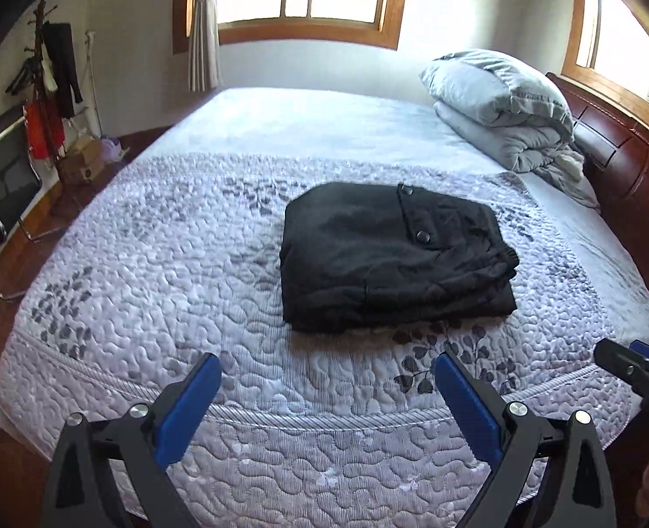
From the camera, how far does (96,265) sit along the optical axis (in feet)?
1.144

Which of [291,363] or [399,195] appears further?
[399,195]

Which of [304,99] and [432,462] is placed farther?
[304,99]

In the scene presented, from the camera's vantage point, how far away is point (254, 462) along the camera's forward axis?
20.4cm

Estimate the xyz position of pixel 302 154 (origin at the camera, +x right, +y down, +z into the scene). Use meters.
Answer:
(-0.061, -0.307, 0.710)

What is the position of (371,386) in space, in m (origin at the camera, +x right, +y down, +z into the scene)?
(0.051, 0.133, 0.269)

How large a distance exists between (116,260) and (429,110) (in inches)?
61.51

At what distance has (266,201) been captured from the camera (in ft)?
1.685

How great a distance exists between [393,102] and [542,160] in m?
0.854

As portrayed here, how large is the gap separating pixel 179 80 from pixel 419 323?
2265mm

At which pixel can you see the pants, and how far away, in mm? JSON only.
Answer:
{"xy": [393, 259], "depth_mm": 293}

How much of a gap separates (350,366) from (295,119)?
940 mm

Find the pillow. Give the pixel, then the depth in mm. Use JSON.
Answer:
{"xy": [497, 89], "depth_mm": 726}

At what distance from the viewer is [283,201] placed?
52.1 centimetres

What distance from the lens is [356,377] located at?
0.275 m

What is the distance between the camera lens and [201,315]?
0.315 metres

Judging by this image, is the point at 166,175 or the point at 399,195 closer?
the point at 399,195

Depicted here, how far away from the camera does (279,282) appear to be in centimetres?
36.9

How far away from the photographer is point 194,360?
0.891 ft
